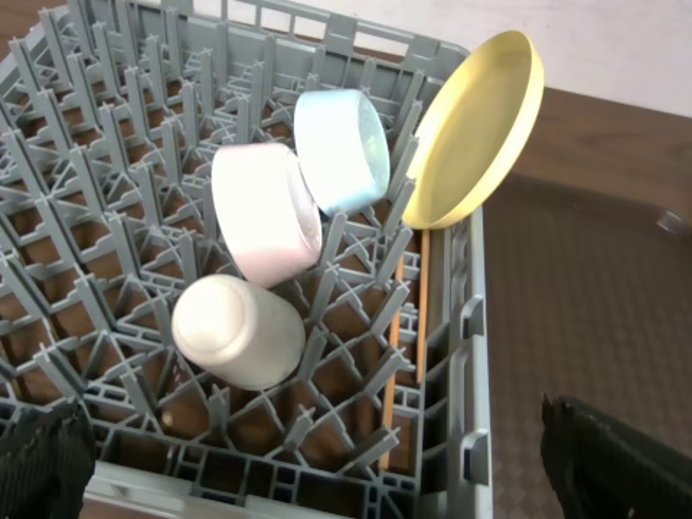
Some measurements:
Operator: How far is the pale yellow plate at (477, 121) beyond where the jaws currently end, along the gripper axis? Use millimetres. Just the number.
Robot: 373
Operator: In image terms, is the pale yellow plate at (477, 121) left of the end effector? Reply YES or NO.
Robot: NO
